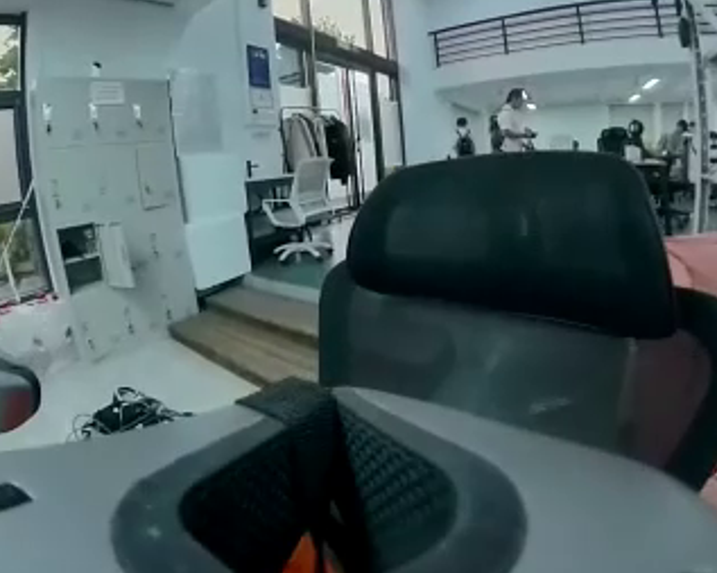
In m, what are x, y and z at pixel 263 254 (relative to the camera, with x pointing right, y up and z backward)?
(-0.917, 0.293, -3.224)

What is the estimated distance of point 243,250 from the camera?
2.762 m

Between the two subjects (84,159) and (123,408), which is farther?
(84,159)

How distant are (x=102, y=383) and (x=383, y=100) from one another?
17.946 ft

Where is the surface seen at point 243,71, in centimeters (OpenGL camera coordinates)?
(-114.1, 212.1, -285.8)

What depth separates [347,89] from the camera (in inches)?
179.32

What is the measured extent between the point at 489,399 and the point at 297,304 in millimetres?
2022

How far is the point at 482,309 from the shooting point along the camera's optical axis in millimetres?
412

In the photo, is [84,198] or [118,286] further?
[118,286]

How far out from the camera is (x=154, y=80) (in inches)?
73.83

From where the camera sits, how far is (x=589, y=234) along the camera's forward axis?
282mm

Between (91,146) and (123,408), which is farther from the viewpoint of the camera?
(91,146)

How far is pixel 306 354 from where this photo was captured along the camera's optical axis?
6.318 ft

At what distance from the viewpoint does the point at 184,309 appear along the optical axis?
2.475 metres

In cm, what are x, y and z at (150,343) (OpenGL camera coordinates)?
(-147.9, -45.3, -223.7)

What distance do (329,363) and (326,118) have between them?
12.719 feet

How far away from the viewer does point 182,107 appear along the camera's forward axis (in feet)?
7.378

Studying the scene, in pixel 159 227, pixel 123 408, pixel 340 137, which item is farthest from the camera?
pixel 340 137

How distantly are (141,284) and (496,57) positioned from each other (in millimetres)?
6125

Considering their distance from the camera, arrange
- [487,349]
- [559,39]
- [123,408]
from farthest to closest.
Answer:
1. [559,39]
2. [123,408]
3. [487,349]

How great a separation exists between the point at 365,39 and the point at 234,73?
305.3cm

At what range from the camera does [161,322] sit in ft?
7.662

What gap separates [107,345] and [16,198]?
1.439 metres
